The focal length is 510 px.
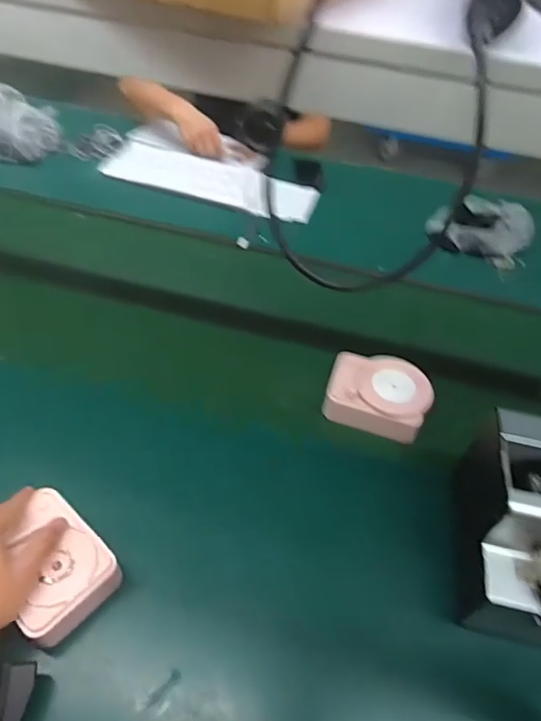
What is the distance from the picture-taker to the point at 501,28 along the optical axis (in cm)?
33.6

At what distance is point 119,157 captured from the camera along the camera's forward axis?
104.3 cm

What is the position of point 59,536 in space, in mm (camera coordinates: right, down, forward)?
(-208, 174, 503)

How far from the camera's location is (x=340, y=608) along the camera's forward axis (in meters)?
0.681

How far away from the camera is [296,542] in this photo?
719mm

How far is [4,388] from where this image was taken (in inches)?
27.61

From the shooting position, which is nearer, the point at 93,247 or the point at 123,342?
the point at 123,342

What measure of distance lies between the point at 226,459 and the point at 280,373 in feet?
0.511

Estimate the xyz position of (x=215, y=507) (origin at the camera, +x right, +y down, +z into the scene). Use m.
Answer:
(-0.081, 0.218, 0.754)

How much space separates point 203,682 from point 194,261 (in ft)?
2.436

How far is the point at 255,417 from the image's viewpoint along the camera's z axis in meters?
0.742

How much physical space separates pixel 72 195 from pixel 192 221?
0.254 meters

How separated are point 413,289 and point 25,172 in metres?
0.818

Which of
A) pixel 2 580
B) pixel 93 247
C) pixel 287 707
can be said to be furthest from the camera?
pixel 93 247

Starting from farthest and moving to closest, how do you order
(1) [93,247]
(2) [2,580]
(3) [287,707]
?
(1) [93,247], (3) [287,707], (2) [2,580]

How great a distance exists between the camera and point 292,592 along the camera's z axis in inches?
28.08

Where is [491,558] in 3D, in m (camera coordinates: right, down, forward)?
(0.212, 0.189, 0.488)

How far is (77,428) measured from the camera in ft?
2.431

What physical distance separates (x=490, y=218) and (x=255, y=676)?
0.868m

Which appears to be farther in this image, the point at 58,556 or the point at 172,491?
the point at 172,491

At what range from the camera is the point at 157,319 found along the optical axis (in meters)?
0.756

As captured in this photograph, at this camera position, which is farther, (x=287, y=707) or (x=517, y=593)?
(x=287, y=707)

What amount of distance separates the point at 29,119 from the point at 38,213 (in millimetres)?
220
